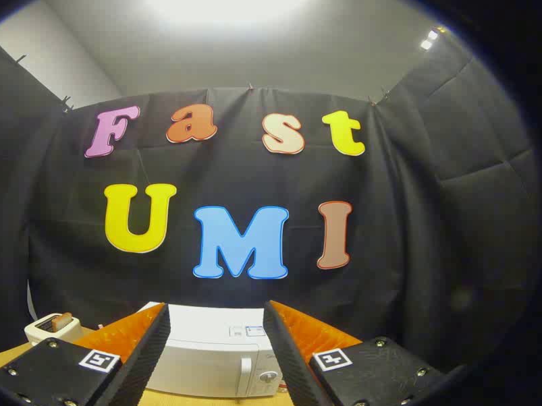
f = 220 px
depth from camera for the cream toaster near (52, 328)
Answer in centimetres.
Roughly 27.2 centimetres.
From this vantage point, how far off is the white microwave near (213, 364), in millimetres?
It's 332 millimetres away.
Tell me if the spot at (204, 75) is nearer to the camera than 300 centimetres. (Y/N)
Y
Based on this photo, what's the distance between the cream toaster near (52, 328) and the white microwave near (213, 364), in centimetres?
Estimated: 48.1 centimetres.
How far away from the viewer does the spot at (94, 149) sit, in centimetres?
Somewhere near 75.0 centimetres.
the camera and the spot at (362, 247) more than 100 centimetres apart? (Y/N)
N
